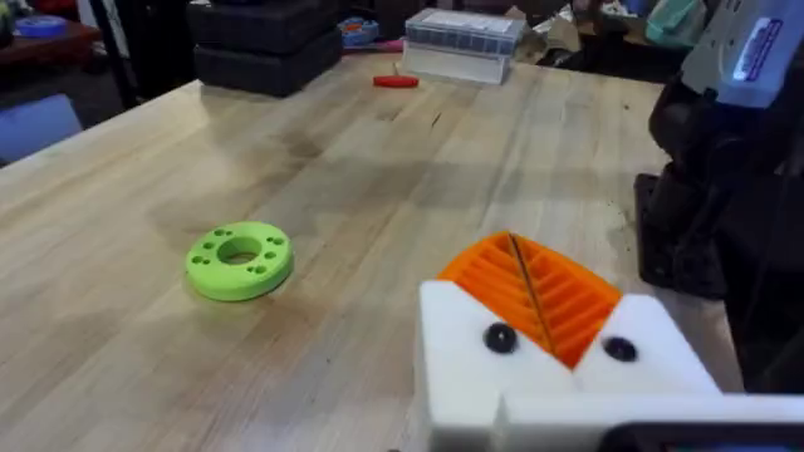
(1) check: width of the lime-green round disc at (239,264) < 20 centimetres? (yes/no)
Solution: Yes
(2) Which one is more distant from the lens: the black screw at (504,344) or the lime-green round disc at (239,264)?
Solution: lime-green round disc
